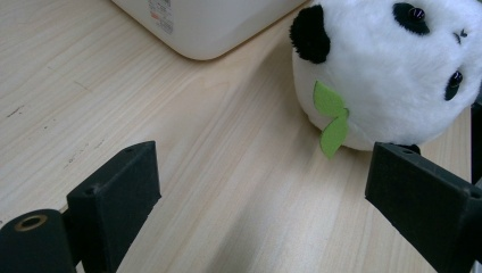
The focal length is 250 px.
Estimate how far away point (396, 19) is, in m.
0.14
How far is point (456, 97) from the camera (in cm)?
14.1
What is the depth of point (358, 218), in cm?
18.5
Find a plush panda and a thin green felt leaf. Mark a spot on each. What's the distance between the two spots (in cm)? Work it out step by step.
Plush panda: pixel (387, 54), depth: about 13.8 cm
Thin green felt leaf: pixel (329, 100), depth: about 16.3 cm
Gap in the image plane: about 3.3 cm
Depth gap = 16.3 - 13.8 = 2.5 cm
Straight-line distance = sqrt(gap in the image plane^2 + depth gap^2) = sqrt(3.3^2 + 2.5^2) = 4.1 cm
